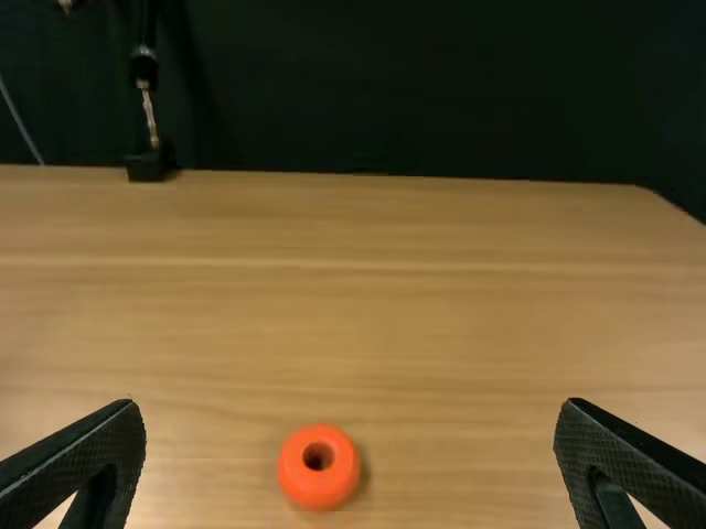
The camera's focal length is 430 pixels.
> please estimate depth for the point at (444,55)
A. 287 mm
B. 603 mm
B
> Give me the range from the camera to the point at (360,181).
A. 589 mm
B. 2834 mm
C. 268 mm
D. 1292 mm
A
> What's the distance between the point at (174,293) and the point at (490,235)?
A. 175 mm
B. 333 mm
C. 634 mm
B
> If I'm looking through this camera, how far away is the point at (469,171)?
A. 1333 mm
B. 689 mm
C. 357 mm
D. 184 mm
B
